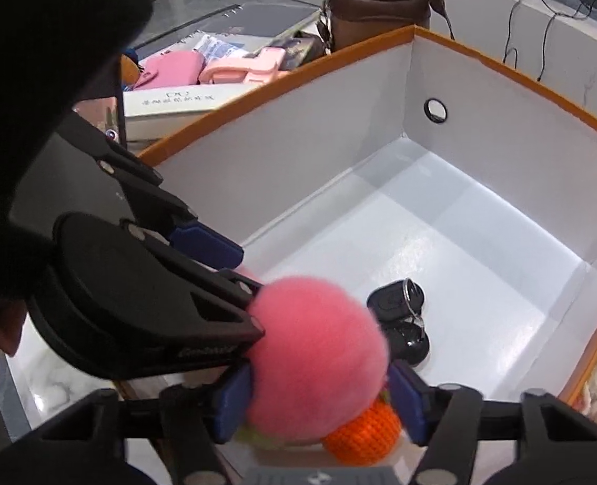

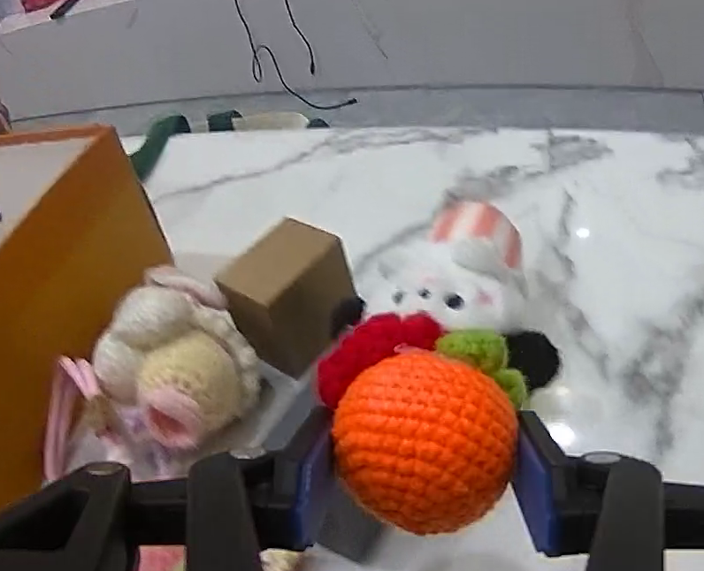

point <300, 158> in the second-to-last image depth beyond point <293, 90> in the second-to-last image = 47 mm
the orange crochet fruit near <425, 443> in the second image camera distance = 116 mm
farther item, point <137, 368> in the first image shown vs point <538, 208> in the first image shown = Point <538, 208> in the first image shown
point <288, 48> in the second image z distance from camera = 1465 mm
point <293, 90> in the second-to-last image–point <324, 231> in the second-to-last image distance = 109 mm
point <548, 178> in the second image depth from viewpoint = 443 mm
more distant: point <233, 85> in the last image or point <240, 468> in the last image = Point <233, 85> in the last image
